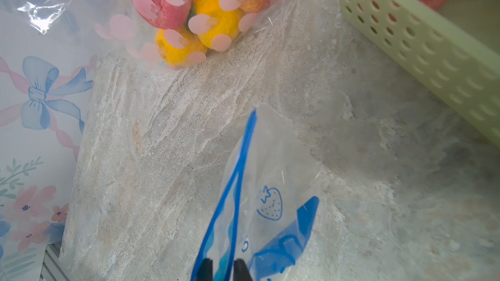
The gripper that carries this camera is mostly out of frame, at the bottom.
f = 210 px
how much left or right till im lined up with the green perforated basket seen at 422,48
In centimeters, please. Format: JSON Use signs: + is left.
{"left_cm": -12.5}
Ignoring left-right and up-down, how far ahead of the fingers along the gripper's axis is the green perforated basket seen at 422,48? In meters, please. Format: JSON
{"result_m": 0.085}
